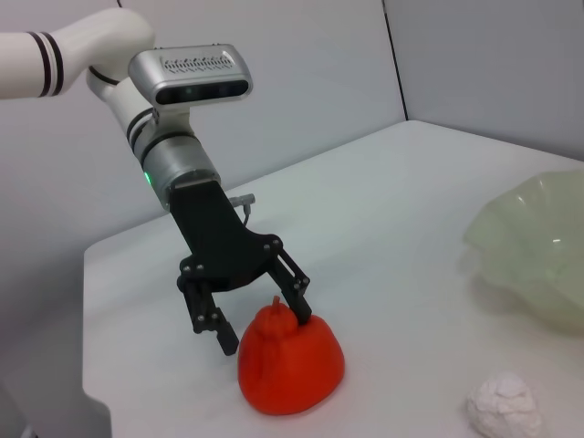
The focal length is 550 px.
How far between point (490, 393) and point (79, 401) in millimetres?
819

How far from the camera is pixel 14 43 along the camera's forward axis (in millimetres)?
444

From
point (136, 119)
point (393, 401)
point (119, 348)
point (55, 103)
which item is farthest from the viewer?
point (55, 103)

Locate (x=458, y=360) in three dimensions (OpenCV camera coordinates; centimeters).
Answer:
(12.1, 10.5, 41.8)

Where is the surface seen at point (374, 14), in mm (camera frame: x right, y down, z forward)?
(126, -340, 916)

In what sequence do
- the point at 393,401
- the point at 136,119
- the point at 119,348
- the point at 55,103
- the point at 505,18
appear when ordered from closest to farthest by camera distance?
the point at 393,401, the point at 136,119, the point at 119,348, the point at 505,18, the point at 55,103

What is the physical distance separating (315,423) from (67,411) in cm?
71.9

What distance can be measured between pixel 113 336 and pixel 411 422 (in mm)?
350

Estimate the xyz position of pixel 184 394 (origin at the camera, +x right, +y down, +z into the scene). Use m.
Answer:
(-0.096, 0.148, 0.473)

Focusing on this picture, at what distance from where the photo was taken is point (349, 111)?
960 mm

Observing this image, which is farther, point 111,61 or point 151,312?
point 151,312

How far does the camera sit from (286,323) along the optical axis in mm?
417

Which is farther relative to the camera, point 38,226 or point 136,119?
point 38,226

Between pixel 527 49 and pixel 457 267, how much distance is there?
12.53 inches

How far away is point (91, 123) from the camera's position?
0.823 m

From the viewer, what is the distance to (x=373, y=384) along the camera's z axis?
42.0 centimetres

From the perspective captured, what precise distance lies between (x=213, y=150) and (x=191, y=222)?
48.9 centimetres

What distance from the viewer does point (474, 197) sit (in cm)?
65.1

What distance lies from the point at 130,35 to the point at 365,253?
0.320 m

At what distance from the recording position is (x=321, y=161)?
92.2 cm

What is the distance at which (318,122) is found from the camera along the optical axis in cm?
94.7

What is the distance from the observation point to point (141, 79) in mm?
403

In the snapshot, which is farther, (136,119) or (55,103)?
(55,103)
